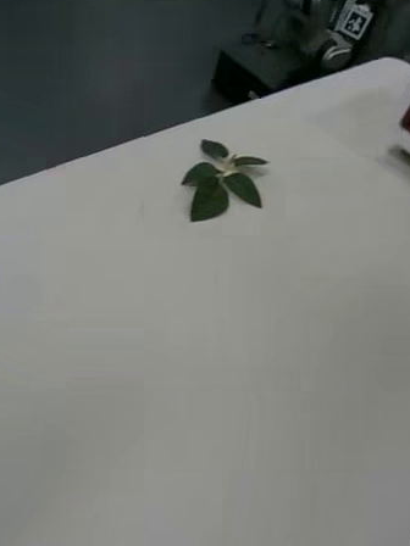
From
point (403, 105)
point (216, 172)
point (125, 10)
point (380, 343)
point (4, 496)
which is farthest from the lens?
point (125, 10)

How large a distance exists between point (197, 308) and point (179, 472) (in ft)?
0.500

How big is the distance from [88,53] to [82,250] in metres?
2.301

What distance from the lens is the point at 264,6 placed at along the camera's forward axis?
3451 millimetres

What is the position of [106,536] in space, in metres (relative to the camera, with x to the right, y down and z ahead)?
(-0.061, 0.165, 0.283)

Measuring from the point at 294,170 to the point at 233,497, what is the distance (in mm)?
447

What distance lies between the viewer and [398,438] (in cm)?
39.3

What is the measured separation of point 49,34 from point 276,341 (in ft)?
8.276

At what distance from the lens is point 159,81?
7.981 feet

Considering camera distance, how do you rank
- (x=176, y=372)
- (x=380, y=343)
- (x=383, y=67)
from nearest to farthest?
(x=176, y=372)
(x=380, y=343)
(x=383, y=67)

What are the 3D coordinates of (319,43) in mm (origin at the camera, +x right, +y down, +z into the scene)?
(515, -1036, 2247)

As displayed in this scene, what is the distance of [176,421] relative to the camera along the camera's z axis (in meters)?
0.350

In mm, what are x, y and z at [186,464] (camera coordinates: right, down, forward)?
(-13, 137, 329)

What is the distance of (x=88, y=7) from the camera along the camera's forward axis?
277.8 centimetres

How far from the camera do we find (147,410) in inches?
13.80

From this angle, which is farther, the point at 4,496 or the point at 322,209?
the point at 322,209

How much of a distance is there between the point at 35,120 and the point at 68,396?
6.081 feet

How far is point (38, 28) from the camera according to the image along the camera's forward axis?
246.5 centimetres

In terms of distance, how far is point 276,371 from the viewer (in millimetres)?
408

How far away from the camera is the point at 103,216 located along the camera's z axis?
1.590ft

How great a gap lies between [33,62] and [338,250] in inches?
84.29

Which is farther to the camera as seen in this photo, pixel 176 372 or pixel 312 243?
pixel 312 243

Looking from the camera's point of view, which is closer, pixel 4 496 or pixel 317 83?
pixel 4 496
